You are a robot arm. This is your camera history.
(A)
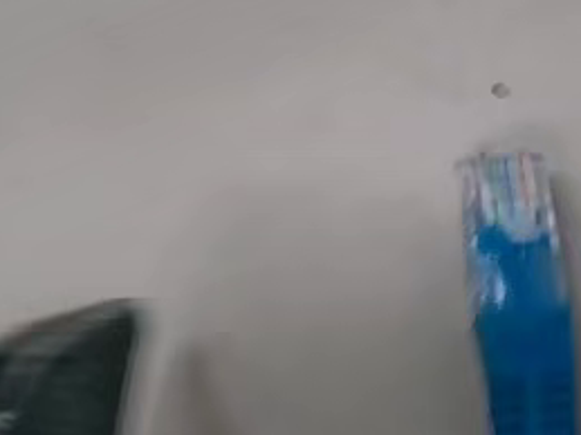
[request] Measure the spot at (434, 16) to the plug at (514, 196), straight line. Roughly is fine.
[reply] roughly 4 cm
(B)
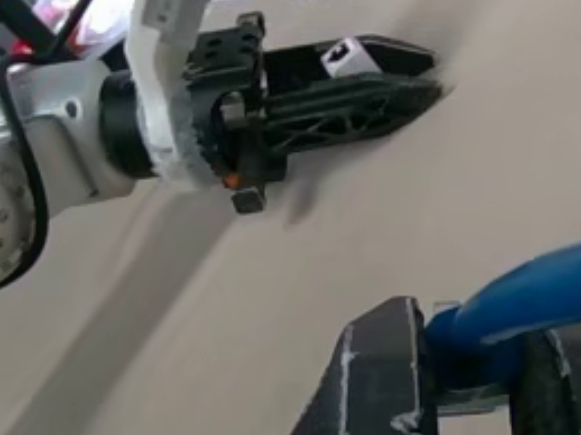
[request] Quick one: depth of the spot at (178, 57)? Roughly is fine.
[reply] roughly 35 cm
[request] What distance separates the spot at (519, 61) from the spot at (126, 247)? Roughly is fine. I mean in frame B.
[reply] roughly 22 cm
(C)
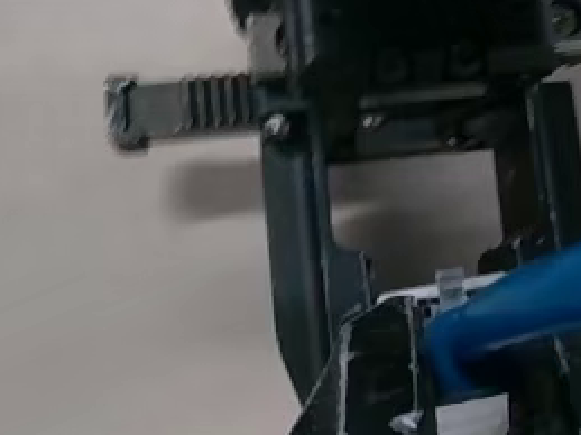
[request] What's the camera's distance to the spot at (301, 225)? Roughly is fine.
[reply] roughly 13 cm
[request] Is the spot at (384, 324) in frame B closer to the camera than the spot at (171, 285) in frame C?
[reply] yes
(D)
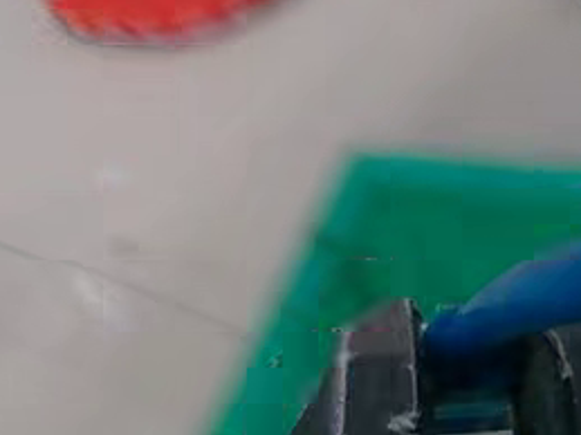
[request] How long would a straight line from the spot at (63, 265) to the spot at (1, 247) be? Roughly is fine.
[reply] roughly 4 cm
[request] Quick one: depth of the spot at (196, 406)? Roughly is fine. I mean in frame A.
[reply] roughly 12 cm
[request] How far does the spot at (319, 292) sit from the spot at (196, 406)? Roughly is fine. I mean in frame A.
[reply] roughly 2 cm
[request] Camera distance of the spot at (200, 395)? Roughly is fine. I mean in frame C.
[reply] roughly 15 cm
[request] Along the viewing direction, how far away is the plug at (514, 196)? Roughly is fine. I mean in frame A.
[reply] roughly 11 cm
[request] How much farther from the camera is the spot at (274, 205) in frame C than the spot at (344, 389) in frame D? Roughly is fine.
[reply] 6 cm
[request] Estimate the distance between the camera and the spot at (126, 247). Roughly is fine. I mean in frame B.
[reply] roughly 45 cm
